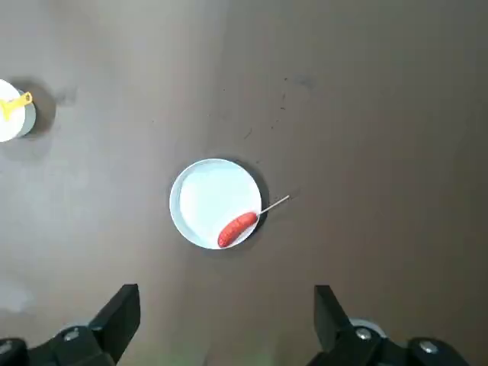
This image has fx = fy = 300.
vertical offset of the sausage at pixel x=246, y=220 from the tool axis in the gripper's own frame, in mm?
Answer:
down: 65 millimeters
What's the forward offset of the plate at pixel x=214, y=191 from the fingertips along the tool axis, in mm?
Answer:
about 441 millimeters
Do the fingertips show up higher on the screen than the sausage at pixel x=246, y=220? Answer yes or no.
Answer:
no
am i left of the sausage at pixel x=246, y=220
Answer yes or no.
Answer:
yes
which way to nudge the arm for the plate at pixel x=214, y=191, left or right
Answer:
left
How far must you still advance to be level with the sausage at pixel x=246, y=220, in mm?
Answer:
about 417 millimeters
